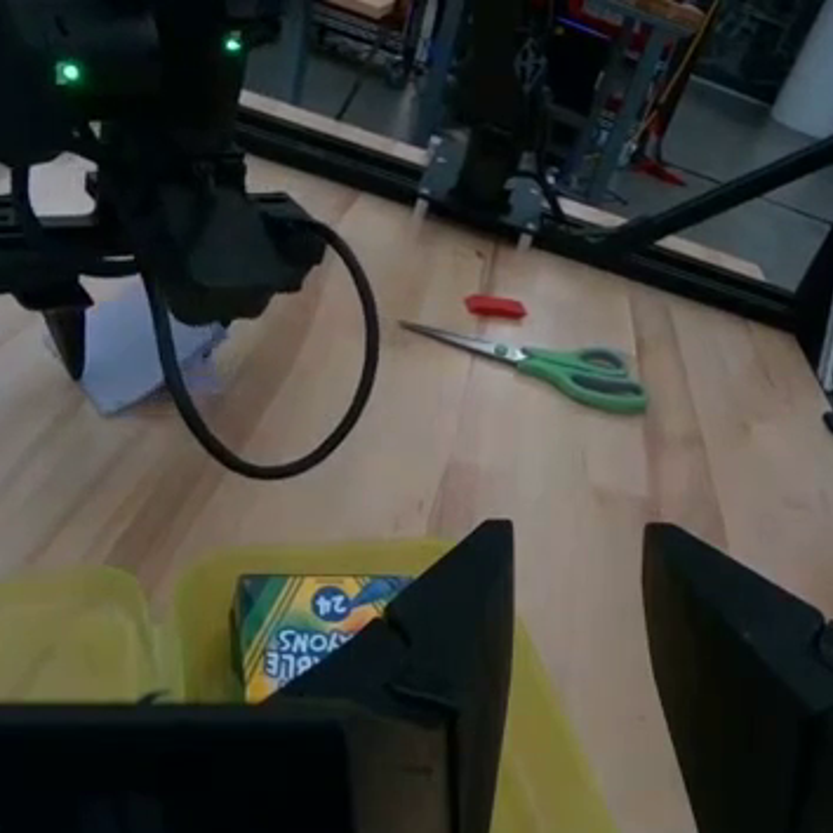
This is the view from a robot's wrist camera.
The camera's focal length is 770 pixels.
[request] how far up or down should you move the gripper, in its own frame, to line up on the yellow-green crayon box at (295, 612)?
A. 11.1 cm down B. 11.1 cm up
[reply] A. 11.1 cm down
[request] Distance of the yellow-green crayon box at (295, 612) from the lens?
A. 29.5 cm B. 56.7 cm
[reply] A. 29.5 cm
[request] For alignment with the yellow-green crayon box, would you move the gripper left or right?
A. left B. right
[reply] A. left
